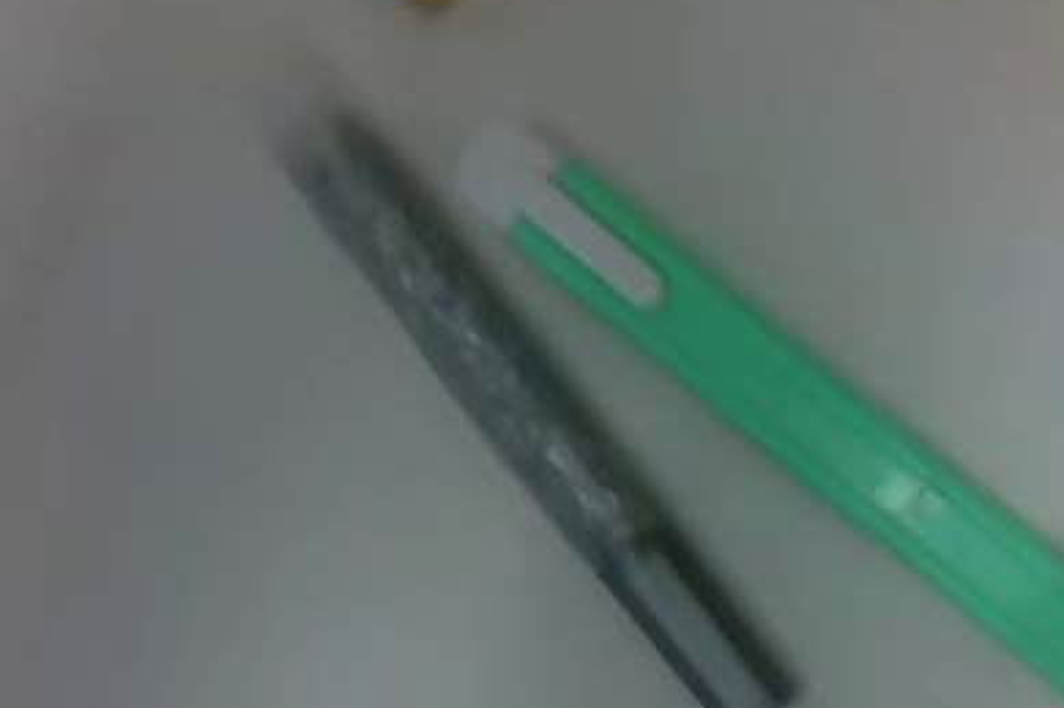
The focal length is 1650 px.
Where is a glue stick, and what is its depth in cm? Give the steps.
Pixel: (534, 466)
Edge pixels: (498, 453), (576, 394)
Size in pixels = sqrt((576 - 498)^2 + (453 - 394)^2) = 98 px
Physical size: about 1.4 cm
Distance = focal length * physical size / size in pixels = 1650 * 1.4 / 98 = 23.6 cm
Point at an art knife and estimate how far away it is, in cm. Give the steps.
Pixel: (838, 466)
Edge pixels: (781, 464), (849, 381)
Size in pixels = sqrt((849 - 781)^2 + (464 - 381)^2) = 107 px
Physical size: about 1.5 cm
Distance = focal length * physical size / size in pixels = 1650 * 1.5 / 107 = 23.1 cm
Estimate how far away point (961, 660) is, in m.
0.23
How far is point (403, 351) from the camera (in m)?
0.25
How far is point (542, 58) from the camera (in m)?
0.25
